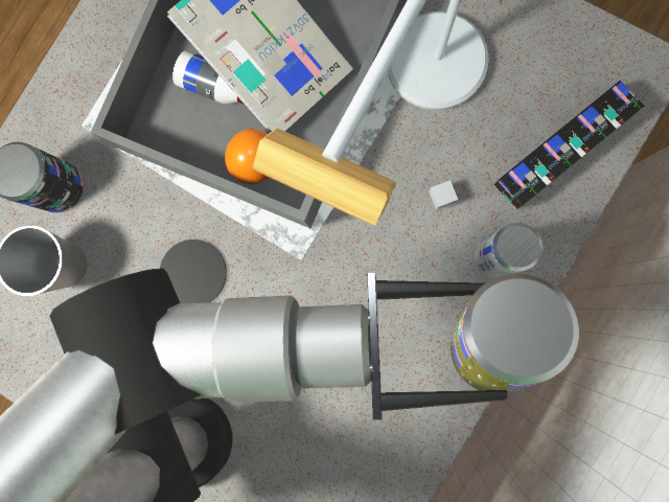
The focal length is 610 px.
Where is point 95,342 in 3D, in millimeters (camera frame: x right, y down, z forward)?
(-161, 62, 408)

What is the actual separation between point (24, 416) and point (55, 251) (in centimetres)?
51.0

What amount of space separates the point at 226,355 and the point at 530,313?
0.194m

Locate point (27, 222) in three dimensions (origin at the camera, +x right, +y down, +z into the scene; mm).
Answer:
(-432, -41, 850)

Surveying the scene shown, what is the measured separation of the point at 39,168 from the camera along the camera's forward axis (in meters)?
0.740

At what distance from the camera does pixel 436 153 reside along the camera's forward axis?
0.819 meters

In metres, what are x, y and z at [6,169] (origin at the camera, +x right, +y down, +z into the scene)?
(-0.404, -0.100, 0.743)

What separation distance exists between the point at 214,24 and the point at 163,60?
0.411 feet

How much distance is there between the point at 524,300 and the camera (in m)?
0.369

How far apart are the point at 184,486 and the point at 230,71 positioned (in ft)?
1.616

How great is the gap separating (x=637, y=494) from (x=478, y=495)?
44.0cm

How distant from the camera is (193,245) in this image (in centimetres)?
82.6

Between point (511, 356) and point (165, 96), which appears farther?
point (165, 96)

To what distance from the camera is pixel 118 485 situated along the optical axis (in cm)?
54.6

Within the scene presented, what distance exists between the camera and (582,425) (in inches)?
29.83

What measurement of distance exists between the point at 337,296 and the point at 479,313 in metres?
0.449

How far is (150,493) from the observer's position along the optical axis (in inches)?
23.19

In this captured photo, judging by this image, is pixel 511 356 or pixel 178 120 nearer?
pixel 511 356

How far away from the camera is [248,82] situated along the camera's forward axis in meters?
0.781

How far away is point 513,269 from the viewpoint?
66.9 cm
